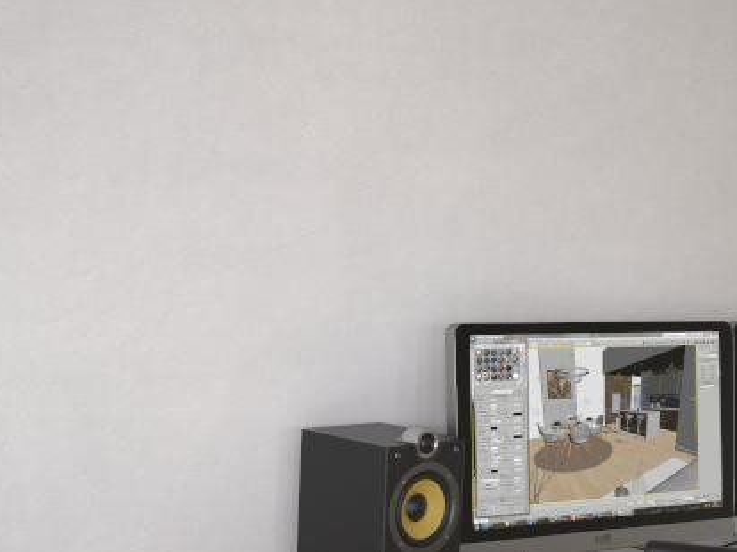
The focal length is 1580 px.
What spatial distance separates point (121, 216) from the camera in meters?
2.87

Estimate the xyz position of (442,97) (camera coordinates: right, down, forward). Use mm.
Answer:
(147, -354, 3141)

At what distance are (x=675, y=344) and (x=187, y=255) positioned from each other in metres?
1.06

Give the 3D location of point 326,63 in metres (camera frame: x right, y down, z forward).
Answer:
(-0.08, -0.41, 3.03)

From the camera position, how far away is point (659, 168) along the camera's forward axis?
11.1ft

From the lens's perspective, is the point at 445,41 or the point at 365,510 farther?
the point at 445,41

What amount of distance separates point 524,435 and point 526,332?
202 millimetres

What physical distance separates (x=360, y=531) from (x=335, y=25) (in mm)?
958

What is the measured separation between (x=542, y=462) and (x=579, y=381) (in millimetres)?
183

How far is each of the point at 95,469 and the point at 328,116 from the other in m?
0.80

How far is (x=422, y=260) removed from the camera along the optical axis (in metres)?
3.14

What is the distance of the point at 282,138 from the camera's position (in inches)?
118

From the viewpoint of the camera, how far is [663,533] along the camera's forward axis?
325 cm

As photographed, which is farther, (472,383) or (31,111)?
(472,383)

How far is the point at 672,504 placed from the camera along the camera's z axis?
3.26 meters

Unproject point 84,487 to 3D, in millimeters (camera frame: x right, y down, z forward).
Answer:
(-516, 384, 2867)

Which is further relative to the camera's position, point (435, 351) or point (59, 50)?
point (435, 351)

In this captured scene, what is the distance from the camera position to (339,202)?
10.0ft

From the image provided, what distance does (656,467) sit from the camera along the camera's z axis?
3246 millimetres

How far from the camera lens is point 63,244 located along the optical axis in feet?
9.26

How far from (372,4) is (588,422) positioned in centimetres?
93
